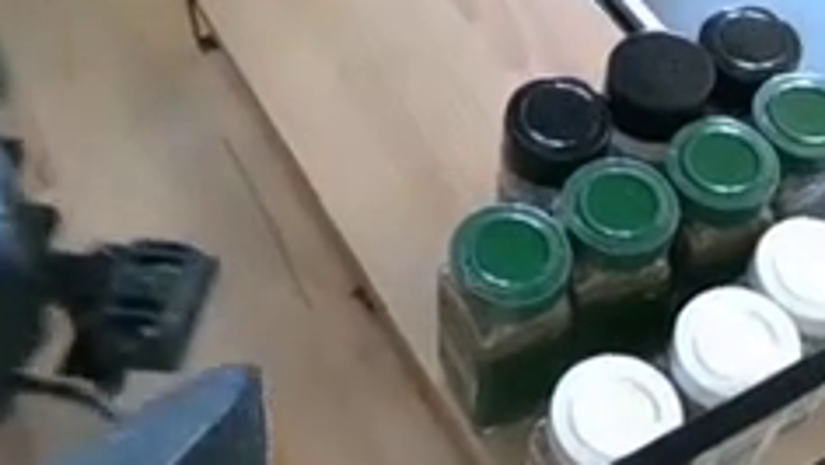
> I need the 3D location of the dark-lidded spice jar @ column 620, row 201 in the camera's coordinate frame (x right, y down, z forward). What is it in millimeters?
(59, -8, 427)
